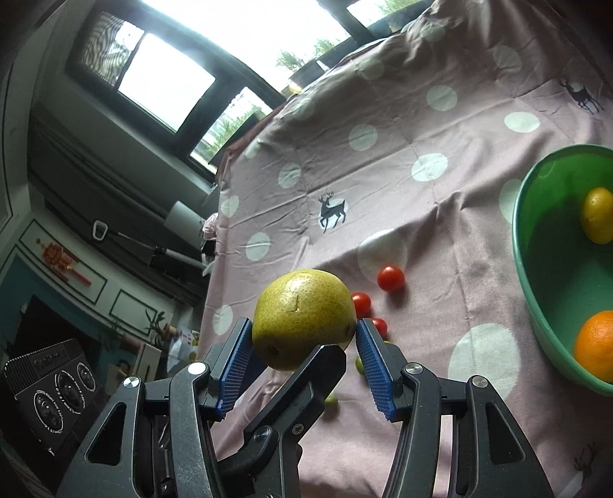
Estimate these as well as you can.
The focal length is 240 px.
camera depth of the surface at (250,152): 0.63 m.
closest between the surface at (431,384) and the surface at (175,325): The surface at (431,384).
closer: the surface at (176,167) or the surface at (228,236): The surface at (228,236).
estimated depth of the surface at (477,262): 0.17 m.
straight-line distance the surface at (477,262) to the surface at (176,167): 1.47 m.
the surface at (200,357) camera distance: 0.48 m.
